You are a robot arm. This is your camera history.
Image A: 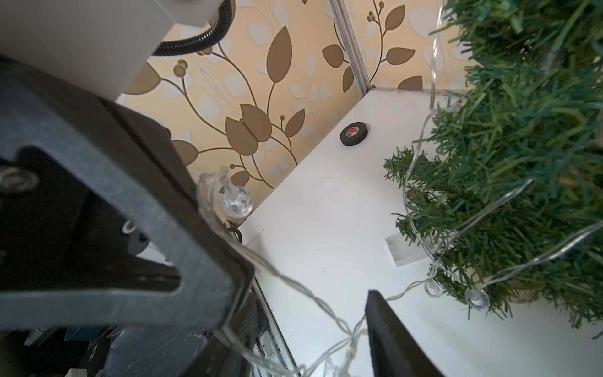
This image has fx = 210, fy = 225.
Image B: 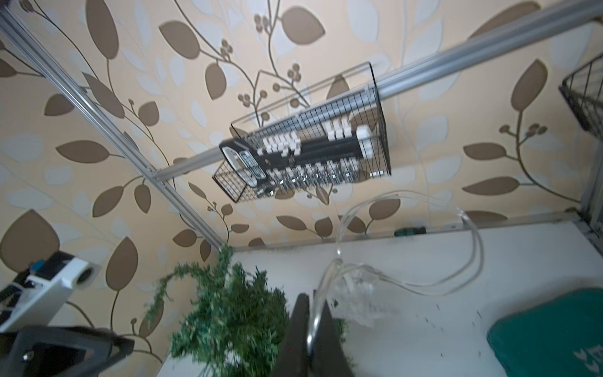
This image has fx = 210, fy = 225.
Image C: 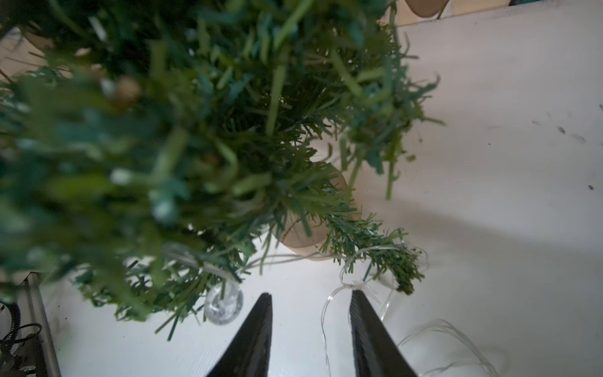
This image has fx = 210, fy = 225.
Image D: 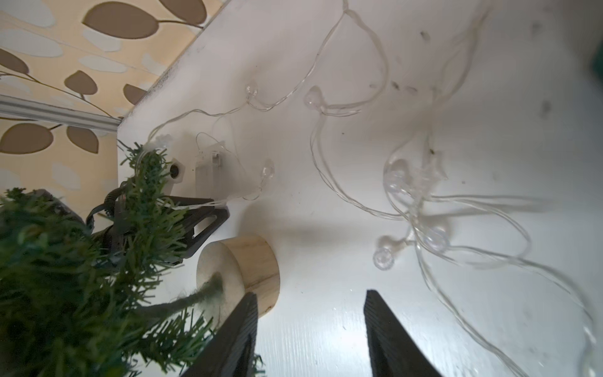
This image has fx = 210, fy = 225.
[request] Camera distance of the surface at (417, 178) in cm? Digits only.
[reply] 16.5
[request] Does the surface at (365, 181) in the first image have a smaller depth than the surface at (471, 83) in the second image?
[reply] No.
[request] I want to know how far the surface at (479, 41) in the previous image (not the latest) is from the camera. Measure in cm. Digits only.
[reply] 29.5
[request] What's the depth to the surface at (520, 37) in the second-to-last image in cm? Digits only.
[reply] 27.2
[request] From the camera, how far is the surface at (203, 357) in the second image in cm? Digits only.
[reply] 21.5
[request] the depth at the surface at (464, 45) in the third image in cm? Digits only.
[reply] 30.2
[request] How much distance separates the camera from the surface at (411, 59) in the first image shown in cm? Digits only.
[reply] 63.8
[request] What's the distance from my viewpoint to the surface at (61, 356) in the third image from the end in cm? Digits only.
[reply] 23.3
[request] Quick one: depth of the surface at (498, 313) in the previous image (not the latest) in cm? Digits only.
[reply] 16.2
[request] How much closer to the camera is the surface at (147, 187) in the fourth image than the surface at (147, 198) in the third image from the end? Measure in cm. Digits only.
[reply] 65.2
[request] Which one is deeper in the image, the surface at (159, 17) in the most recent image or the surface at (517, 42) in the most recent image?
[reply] surface at (159, 17) in the most recent image
